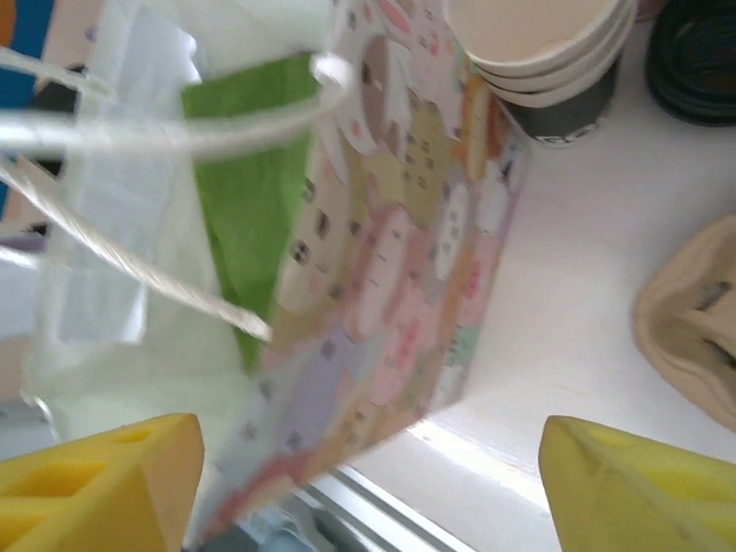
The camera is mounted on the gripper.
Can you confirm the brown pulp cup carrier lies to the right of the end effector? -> yes
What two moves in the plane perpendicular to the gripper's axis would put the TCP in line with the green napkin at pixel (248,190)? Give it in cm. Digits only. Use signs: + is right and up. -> [-6.7, 0.3]
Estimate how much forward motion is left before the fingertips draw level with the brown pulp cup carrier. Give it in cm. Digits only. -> 16.2
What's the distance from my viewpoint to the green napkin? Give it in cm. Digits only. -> 24.7
